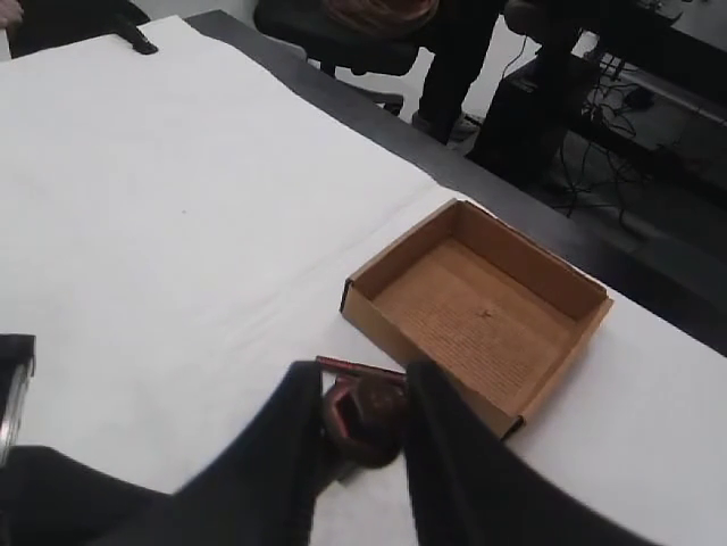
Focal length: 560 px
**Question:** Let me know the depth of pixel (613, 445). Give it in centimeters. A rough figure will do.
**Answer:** 40 cm

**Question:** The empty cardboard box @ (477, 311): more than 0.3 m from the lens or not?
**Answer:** yes

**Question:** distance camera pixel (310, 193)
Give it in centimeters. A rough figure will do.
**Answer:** 52 cm

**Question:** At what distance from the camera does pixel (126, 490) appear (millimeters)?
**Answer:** 166 mm

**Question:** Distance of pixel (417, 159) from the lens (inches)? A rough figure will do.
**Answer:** 24 in

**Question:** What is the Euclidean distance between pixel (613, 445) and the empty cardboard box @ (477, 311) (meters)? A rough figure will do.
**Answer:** 0.13 m

